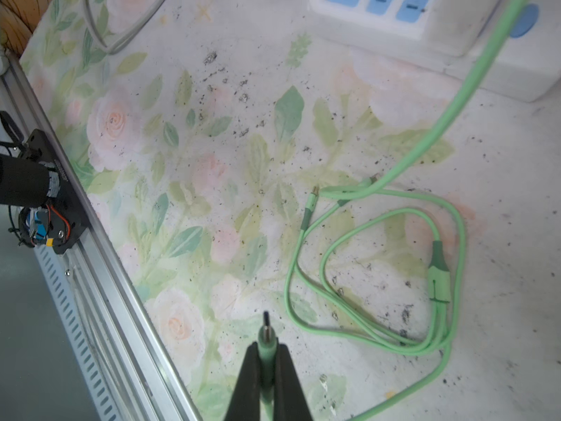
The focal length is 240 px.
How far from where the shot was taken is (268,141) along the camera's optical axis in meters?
0.238

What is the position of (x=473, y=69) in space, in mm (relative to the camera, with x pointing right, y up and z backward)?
(133, 90, -175)

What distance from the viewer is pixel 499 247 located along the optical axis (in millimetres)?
174

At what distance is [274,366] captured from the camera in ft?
0.262

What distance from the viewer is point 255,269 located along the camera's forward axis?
228 millimetres

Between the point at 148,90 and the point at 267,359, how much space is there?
0.334 m

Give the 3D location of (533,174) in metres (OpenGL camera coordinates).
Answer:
(0.173, 0.023, -0.173)

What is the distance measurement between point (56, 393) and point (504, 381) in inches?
19.17

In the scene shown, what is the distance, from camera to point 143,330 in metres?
0.264

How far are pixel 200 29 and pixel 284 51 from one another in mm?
118

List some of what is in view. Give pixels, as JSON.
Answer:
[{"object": "green cable", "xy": [445, 114]}]

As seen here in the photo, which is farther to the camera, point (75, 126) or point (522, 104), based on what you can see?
point (75, 126)

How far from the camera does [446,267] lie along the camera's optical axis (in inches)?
7.05

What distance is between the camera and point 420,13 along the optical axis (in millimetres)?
180

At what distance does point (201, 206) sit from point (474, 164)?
0.243 metres

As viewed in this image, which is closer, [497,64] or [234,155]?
[497,64]

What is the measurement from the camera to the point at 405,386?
182 mm

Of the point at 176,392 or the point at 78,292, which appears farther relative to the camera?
the point at 78,292
